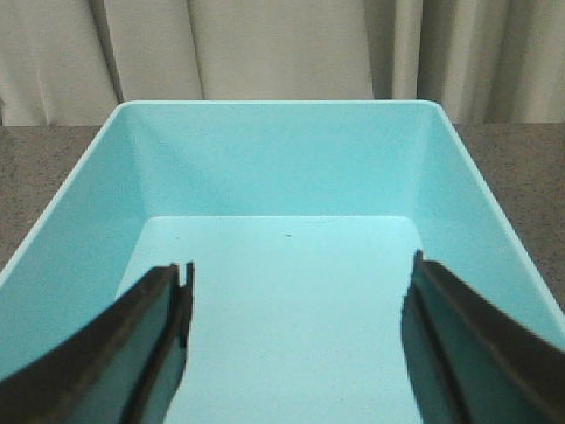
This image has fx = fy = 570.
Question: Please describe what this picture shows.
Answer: The picture shows an empty, light turquoise open container on a brown speckled surface in front of a pale curtain-like backdrop, with two dark gripper fingers in the foreground.

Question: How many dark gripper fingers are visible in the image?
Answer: Two dark gripper fingers are visible.

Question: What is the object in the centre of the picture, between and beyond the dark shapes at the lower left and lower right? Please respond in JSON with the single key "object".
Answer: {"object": "open turquoise container"}

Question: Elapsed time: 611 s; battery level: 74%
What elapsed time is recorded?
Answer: 611 s

Question: How far from the camera would you say the lidless turquoise box located at (x=279, y=145) is (centimetres)? No need to be exact.
Answer: ~44 cm

